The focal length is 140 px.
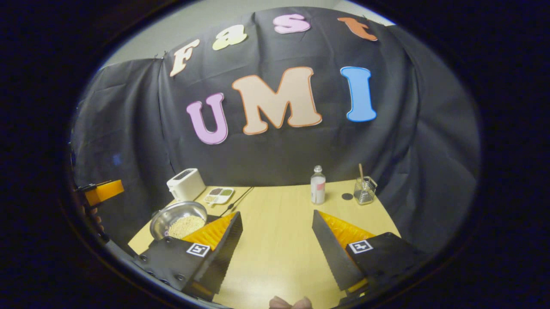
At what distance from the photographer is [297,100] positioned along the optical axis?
1.839ft

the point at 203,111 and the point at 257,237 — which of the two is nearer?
the point at 257,237

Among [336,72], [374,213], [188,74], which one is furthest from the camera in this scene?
[188,74]

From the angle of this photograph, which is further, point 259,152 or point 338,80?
point 259,152

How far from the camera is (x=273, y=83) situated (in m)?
0.544

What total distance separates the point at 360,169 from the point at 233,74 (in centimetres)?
79.0

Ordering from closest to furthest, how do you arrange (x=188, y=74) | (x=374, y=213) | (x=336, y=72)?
(x=374, y=213), (x=336, y=72), (x=188, y=74)

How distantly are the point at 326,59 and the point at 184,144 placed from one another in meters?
0.971

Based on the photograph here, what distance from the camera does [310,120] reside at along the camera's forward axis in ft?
1.935

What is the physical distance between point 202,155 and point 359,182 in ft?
2.819

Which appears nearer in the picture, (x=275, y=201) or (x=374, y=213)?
(x=374, y=213)

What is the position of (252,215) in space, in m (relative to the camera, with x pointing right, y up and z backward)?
(-0.101, -0.285, -0.552)

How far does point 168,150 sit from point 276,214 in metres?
0.890

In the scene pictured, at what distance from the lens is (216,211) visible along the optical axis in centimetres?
59.2

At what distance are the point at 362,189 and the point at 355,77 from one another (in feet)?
1.843

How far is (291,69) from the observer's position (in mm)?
499

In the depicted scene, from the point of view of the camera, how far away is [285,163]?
2.321 ft

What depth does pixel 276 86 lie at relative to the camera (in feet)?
1.801

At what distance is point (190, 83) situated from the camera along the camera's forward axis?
587 mm

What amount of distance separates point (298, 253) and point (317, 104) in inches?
25.92

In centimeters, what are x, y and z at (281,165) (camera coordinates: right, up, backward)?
(2.9, -4.3, -71.6)

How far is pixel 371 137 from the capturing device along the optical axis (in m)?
0.556

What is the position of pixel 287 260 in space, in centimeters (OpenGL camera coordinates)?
(3.7, -35.5, -31.1)
